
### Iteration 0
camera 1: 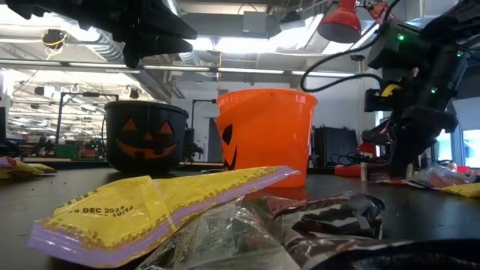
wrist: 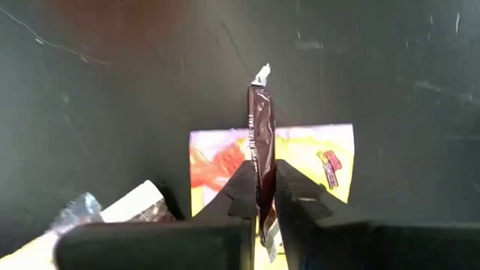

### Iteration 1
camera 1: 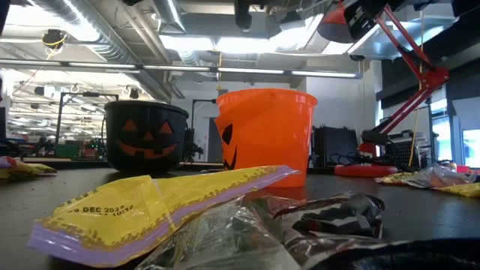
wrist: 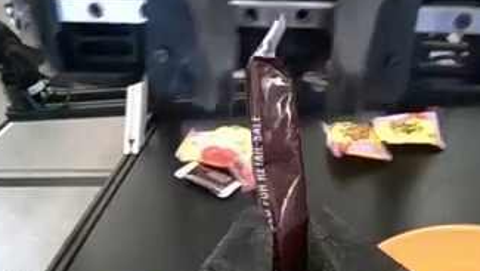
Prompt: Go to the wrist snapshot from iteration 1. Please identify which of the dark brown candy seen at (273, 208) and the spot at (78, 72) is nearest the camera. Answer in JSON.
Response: {"result": "dark brown candy seen at (273, 208)"}

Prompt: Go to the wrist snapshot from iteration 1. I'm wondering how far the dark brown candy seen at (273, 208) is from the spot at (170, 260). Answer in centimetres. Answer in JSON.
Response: {"result_cm": 38.7}

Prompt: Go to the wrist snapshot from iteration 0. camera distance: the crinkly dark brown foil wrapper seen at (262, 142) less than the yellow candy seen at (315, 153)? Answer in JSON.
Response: {"result": true}

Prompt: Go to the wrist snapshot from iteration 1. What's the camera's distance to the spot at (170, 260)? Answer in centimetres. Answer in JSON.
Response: {"result_cm": 46.0}

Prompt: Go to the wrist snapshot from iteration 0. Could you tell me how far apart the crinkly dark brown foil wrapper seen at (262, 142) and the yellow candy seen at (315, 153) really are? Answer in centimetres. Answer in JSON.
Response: {"result_cm": 4.0}

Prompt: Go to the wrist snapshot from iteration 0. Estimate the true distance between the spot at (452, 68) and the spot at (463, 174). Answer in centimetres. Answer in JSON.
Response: {"result_cm": 5.7}

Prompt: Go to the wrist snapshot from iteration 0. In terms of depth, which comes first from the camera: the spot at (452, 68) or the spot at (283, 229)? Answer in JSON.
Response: {"result": "spot at (283, 229)"}

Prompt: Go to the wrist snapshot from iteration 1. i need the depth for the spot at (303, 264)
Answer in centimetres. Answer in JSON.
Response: {"result_cm": 9.6}

